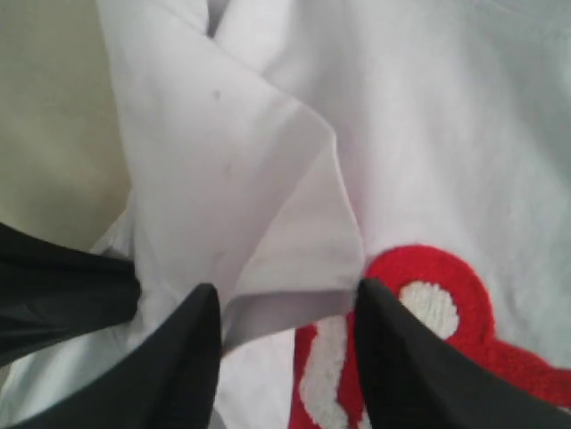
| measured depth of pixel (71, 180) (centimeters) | 22.9 |
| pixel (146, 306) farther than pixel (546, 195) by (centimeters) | 4.9 |
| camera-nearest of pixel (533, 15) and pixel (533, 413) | pixel (533, 413) |
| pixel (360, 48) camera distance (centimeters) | 15.8 |
